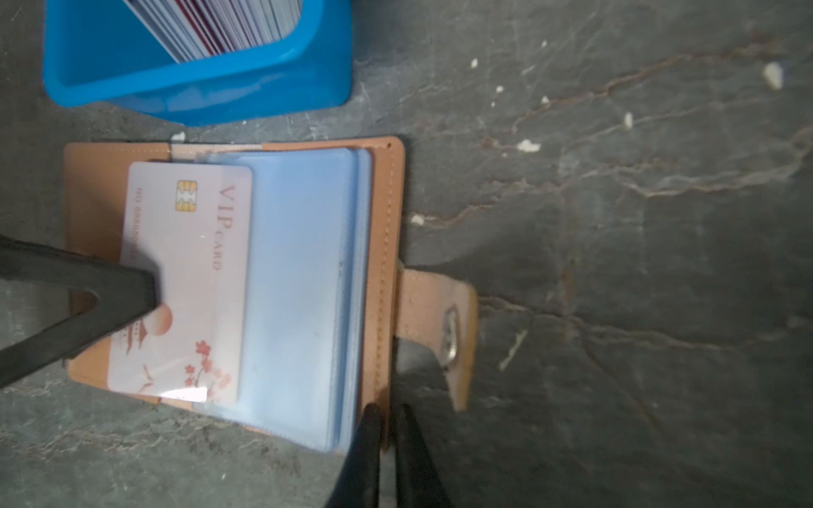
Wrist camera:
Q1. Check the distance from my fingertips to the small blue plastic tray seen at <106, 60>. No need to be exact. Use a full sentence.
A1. The distance from the fingertips to the small blue plastic tray seen at <106, 60> is 149 millimetres.

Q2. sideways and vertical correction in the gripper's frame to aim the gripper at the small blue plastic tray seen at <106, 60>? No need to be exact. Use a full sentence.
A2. Aligning the claw with the small blue plastic tray seen at <106, 60> in the tool frame takes 98 millimetres to the left and 100 millimetres up.

